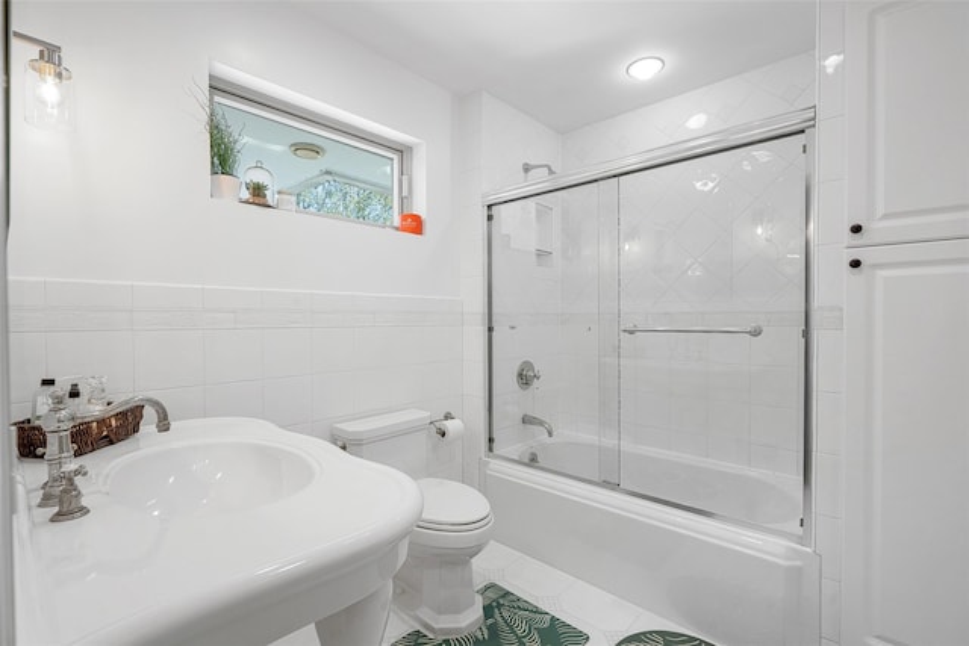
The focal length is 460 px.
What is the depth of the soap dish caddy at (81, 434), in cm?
102.1
